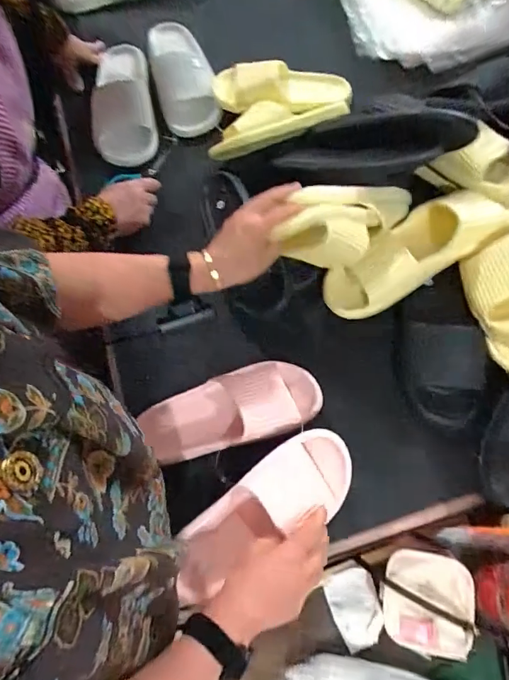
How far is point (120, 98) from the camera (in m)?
0.780
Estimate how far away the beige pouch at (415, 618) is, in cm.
57.9
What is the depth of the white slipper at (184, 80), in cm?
86.5
